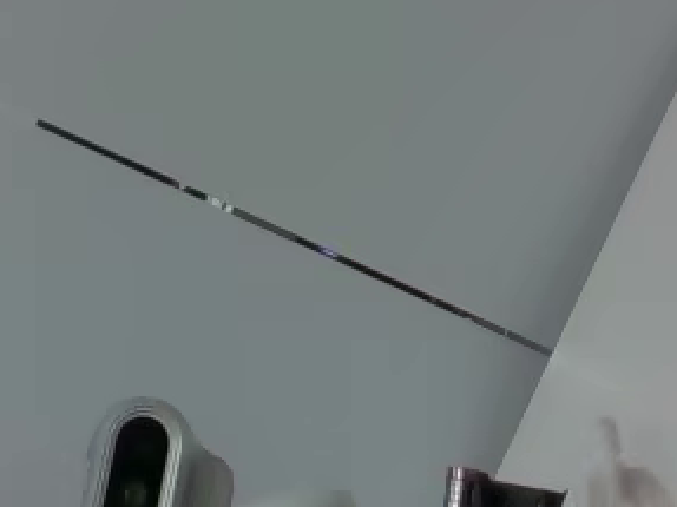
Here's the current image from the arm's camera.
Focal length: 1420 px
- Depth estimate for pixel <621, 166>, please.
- approximately 0.914 m
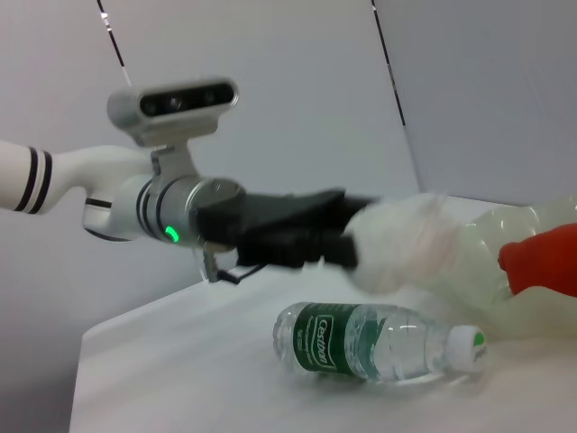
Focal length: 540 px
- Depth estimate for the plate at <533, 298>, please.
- approximately 0.397 m
